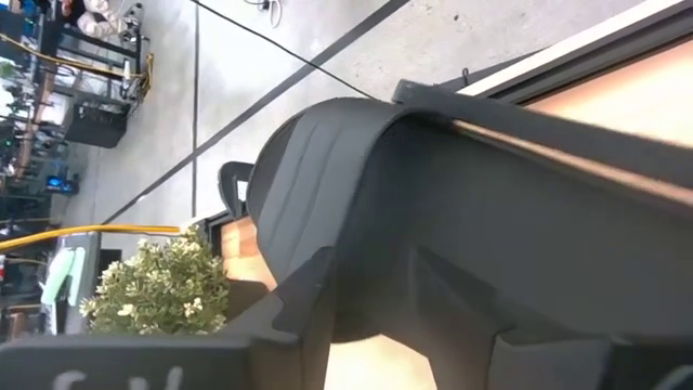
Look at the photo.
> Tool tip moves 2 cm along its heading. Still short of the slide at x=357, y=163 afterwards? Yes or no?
Yes
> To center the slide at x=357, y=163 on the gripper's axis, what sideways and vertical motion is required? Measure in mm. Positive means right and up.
-5, 20
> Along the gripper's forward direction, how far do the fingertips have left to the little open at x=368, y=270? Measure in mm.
28
